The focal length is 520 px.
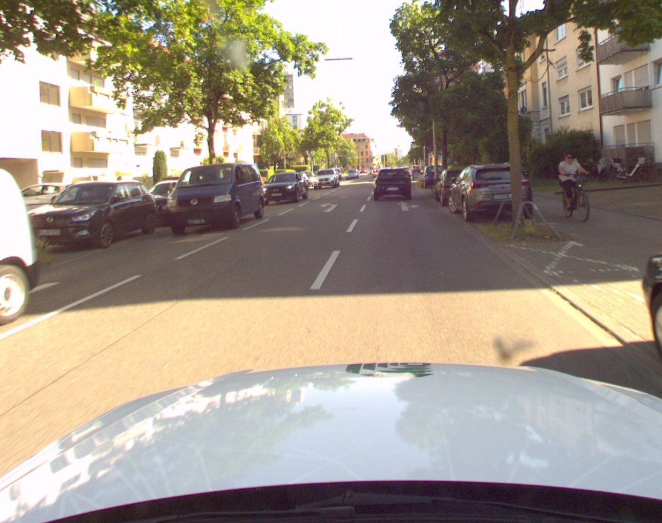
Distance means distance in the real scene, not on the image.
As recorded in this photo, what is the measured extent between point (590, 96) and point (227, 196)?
26.9 meters

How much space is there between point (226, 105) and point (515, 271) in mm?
20585

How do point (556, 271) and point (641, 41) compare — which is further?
point (641, 41)

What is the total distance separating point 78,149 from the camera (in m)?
32.8

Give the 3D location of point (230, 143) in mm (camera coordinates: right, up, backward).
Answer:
(-11902, 13978, -62023)

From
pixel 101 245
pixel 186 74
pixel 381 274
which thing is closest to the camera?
pixel 381 274

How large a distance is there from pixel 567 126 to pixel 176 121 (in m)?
27.0

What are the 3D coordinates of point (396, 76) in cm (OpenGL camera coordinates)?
(351, 981, -2678)

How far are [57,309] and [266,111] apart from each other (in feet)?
58.8

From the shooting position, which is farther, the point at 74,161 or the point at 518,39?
the point at 74,161

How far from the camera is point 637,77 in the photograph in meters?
24.4

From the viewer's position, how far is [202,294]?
22.7 feet

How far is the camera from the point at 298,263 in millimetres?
8878

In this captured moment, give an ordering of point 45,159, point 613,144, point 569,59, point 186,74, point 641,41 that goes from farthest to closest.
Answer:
point 569,59 → point 45,159 → point 613,144 → point 186,74 → point 641,41

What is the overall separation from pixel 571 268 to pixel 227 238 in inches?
321

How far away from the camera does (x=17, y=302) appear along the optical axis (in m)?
6.33

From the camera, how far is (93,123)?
1390 inches

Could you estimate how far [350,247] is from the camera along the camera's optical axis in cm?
1006

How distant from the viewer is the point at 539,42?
10293mm

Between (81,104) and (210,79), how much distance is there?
13.7m

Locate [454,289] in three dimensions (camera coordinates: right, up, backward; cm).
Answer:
(155, -34, -653)

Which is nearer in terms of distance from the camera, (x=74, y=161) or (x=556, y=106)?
(x=74, y=161)

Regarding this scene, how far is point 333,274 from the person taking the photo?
25.3 feet
